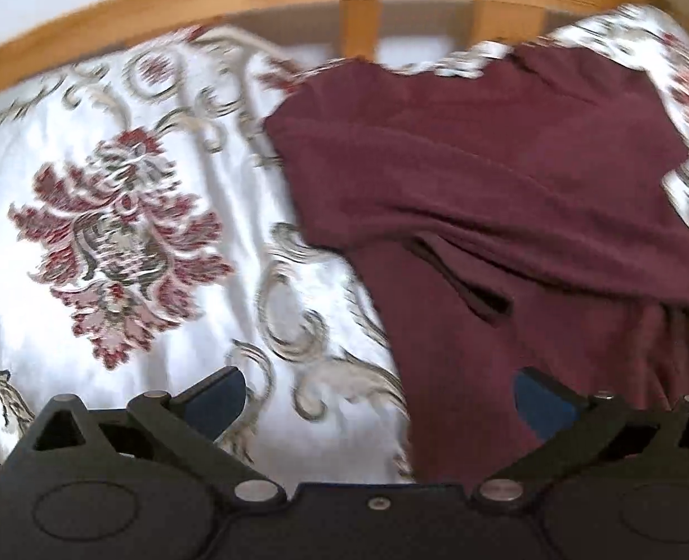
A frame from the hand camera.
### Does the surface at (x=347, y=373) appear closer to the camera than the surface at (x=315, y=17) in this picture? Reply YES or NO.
YES.

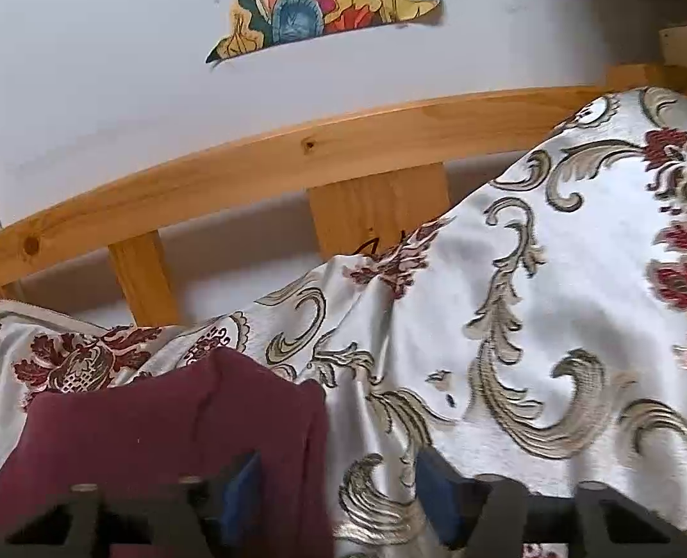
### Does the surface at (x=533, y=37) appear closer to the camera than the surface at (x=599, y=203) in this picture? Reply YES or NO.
NO.

